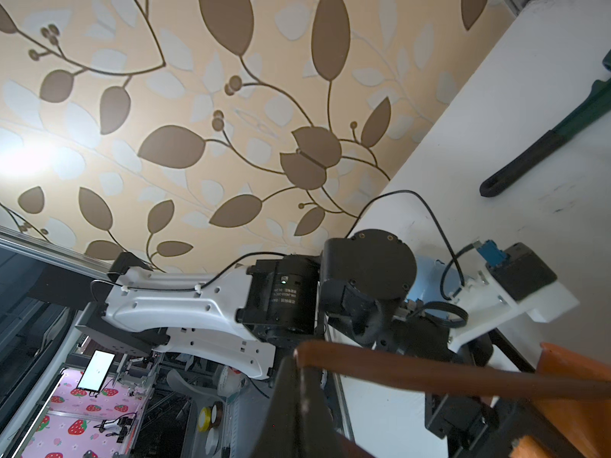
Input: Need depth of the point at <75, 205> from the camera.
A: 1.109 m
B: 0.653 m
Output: B
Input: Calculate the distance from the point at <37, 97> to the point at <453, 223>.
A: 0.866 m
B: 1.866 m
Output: A
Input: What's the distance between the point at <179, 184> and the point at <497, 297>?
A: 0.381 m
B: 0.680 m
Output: B
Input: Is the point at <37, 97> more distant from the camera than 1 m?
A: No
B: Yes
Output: A
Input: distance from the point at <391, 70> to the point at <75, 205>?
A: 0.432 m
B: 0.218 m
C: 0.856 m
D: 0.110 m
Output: C
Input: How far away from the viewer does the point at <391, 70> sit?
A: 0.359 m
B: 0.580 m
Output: B
